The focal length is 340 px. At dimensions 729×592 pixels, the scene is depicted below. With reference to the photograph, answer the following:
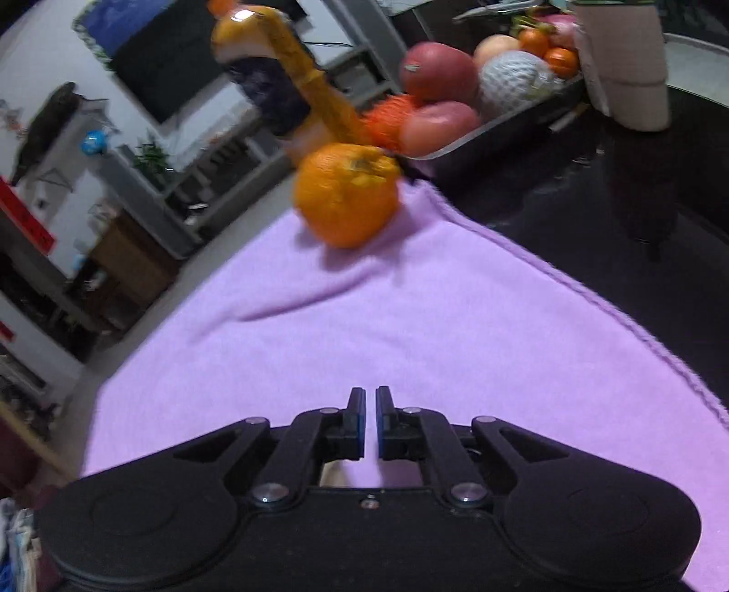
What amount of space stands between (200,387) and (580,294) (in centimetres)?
33.1

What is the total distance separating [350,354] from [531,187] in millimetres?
193

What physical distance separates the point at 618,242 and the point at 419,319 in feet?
0.461

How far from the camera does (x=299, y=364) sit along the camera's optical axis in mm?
249

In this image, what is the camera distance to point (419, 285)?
233 millimetres

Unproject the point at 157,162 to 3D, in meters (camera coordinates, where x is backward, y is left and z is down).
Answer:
(-1.681, 1.350, -0.968)

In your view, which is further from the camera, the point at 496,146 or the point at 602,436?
the point at 496,146

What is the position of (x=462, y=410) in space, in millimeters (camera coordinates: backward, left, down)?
(-163, -46, 48)

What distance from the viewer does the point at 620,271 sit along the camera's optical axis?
0.513 feet

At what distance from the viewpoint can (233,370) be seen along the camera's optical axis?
0.291 metres

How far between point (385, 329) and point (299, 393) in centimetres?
7.6

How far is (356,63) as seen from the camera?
1.644m

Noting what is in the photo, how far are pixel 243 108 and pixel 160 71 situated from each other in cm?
65.3

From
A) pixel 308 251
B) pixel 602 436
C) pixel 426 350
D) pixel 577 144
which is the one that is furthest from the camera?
pixel 308 251

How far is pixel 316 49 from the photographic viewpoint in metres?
1.637

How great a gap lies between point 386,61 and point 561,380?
2.187 meters

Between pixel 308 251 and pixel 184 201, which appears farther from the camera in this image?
pixel 184 201

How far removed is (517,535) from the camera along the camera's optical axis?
0.045 metres

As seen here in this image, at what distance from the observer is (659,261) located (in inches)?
5.63

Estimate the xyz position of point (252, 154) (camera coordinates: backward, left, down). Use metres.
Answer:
(-1.823, 0.728, -0.988)

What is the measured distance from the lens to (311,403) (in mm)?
219

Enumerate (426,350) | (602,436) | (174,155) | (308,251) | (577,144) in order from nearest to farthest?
(602,436)
(426,350)
(577,144)
(308,251)
(174,155)

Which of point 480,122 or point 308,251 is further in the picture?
point 308,251
